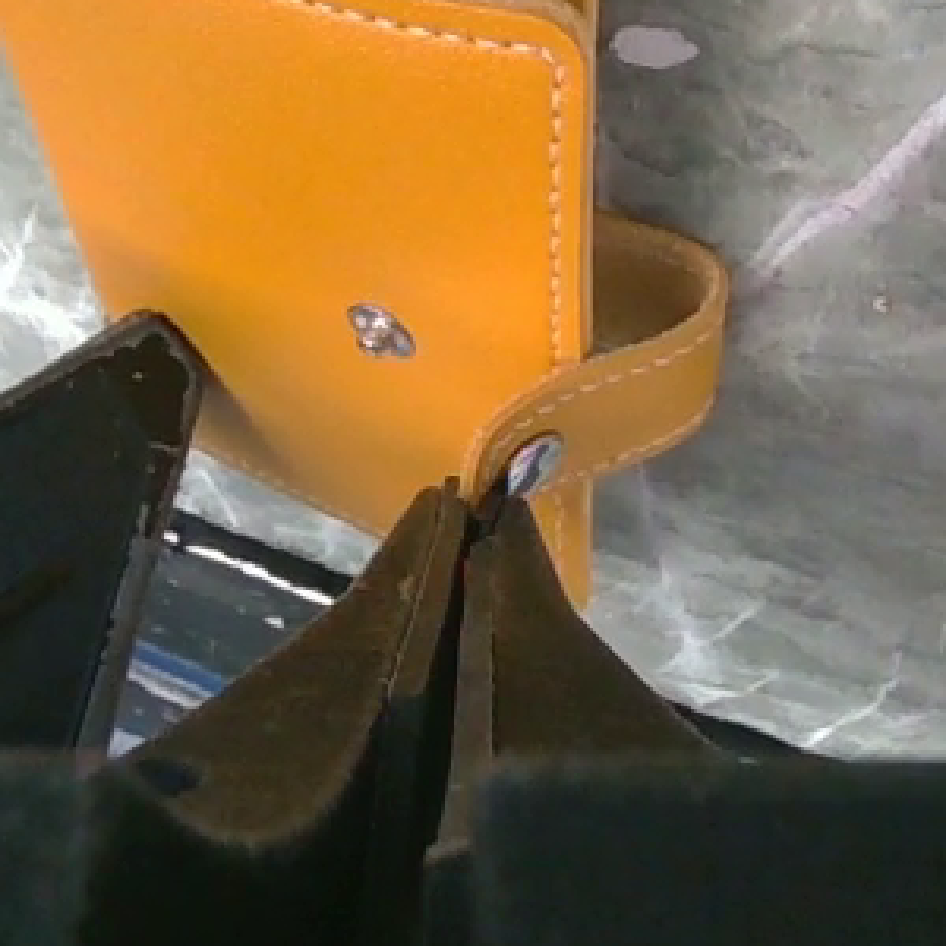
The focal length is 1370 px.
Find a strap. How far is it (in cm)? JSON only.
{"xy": [622, 405], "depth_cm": 14.4}
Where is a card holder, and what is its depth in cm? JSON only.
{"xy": [307, 108], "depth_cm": 13.5}
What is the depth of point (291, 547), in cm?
25.3
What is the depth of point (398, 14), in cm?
12.1
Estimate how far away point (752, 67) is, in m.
0.133
